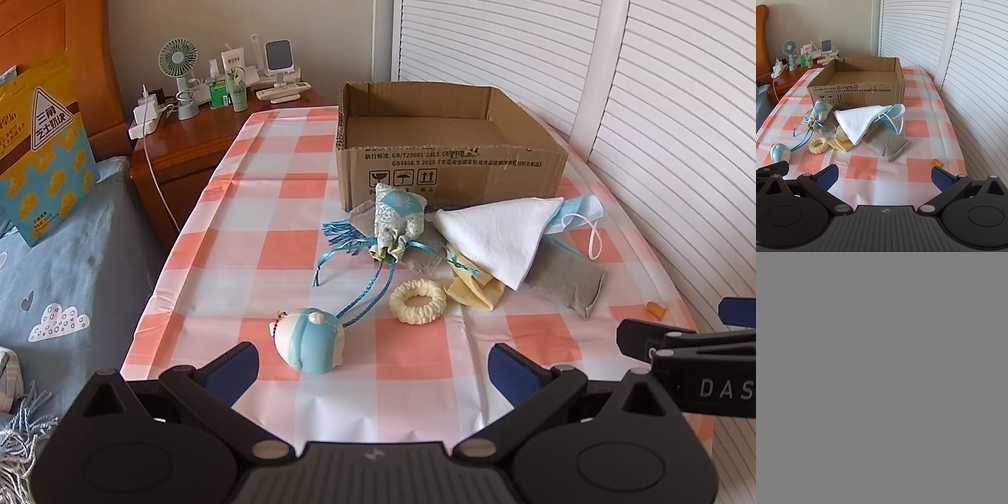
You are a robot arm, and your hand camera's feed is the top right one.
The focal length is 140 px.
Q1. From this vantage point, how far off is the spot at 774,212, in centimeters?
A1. ~4 centimeters.

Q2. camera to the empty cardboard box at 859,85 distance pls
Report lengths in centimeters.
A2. ~33 centimeters.

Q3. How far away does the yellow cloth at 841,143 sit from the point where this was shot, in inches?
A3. ~11 inches.

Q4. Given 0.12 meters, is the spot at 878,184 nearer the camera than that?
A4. No.

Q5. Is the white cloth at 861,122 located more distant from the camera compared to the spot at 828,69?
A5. No.

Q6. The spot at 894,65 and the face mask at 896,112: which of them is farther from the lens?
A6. The spot at 894,65.

